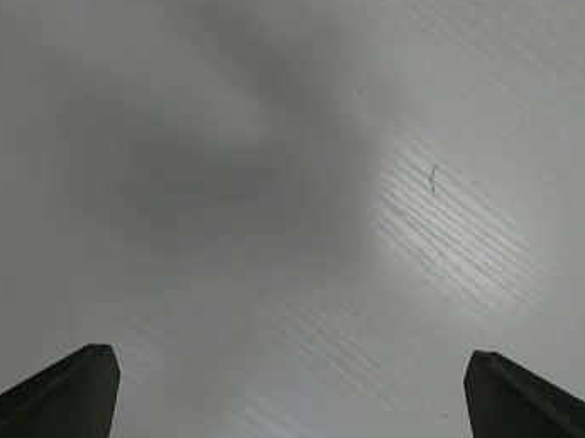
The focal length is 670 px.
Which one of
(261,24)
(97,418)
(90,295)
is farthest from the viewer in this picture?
(90,295)

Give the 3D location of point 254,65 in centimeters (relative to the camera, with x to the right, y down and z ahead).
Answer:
(-1.5, -6.2, 27.5)

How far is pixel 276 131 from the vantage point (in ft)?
0.917

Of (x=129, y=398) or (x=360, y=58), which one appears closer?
(x=360, y=58)

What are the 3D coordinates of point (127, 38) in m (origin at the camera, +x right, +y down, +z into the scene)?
(-0.066, -0.072, 0.274)

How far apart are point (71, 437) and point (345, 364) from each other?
192 millimetres

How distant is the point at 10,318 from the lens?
29.5cm

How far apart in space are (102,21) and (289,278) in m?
0.130

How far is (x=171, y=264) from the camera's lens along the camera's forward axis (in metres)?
0.290

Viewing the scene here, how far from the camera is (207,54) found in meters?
0.274

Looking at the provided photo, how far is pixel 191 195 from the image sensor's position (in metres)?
0.285

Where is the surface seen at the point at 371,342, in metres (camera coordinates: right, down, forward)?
(0.035, 0.056, 0.296)

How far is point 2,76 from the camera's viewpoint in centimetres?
27.7

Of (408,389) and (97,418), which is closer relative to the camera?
(97,418)

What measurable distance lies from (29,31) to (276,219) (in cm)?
12.5

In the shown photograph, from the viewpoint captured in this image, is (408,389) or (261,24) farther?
(408,389)

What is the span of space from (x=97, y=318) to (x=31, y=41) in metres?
0.119

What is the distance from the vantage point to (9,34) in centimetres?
27.4

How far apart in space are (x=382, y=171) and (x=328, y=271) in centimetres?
4.9

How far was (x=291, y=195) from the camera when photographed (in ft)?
0.933

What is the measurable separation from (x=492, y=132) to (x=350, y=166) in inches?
2.38

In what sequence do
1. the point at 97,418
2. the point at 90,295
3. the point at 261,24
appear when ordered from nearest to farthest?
the point at 97,418 → the point at 261,24 → the point at 90,295

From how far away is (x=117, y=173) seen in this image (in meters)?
0.283
